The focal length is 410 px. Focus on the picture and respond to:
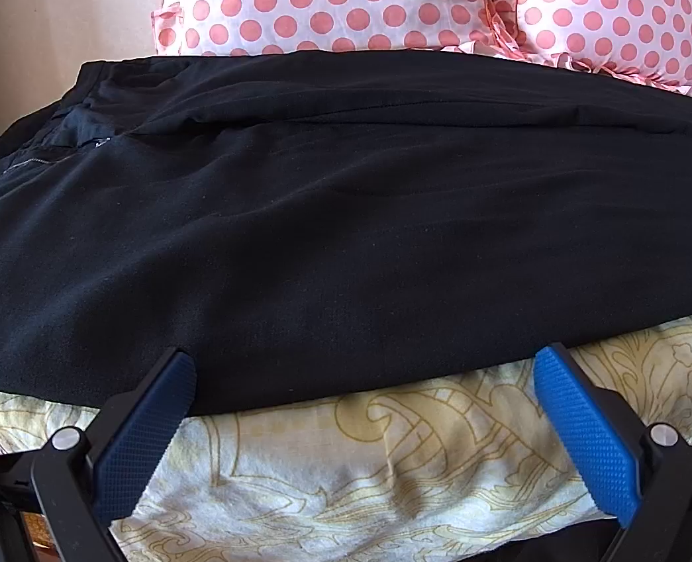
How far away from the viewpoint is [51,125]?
1.070 feet

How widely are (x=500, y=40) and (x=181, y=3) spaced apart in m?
0.438

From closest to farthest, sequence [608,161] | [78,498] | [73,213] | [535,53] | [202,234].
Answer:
[78,498]
[202,234]
[73,213]
[608,161]
[535,53]

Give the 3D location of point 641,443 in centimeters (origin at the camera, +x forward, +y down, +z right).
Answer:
(6.3, 3.6, 6.0)

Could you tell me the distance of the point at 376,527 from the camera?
0.116 metres

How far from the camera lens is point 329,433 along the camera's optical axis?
105 millimetres

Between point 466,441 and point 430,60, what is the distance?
0.308 meters

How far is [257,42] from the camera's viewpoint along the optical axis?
433 millimetres

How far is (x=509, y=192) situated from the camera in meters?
0.183

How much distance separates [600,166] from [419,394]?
19.1cm

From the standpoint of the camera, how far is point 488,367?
0.366ft

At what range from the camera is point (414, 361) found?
0.374 ft

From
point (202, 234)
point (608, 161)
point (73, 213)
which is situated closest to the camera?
point (202, 234)

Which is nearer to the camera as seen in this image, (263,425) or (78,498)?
(78,498)

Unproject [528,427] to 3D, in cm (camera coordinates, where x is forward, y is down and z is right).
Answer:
(10.1, 4.2, 5.0)

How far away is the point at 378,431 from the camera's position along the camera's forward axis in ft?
0.341

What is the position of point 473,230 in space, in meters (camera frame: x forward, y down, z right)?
(0.163, -0.021, 0.053)

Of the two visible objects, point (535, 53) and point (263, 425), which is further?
point (535, 53)

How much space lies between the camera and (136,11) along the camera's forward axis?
0.501 m

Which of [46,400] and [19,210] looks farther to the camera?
[19,210]

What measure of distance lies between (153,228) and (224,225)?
0.041 metres

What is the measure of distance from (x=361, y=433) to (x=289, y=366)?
2.8 cm

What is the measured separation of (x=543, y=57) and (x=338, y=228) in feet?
1.433
